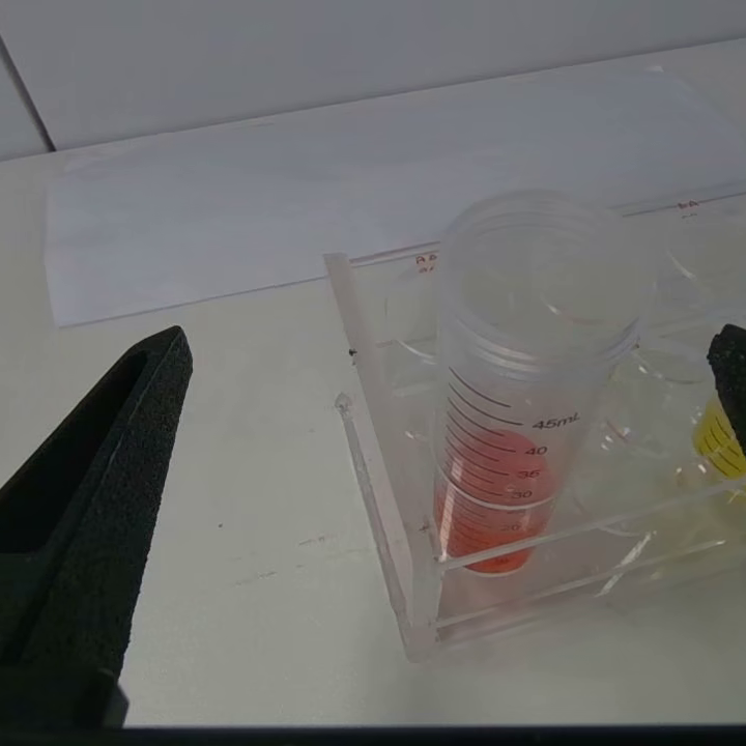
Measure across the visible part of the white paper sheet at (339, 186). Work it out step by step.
Physical size ≈ 31.0 cm
Edge pixels: (45, 244), (716, 113)
Size in pixels = √((716 - 45)² + (244 - 113)²) = 684 px
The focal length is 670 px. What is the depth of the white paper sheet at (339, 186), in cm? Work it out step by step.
Distance = focal length × physical size / size in pixels = 670 × 31.0 / 684 = 30.4 cm
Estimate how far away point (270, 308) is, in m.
0.26
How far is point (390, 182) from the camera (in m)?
0.29
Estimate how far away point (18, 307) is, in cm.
25.6
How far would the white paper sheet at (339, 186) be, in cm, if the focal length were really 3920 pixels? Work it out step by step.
Distance = focal length × physical size / size in pixels = 3920 × 31.0 / 684 = 177.7 cm
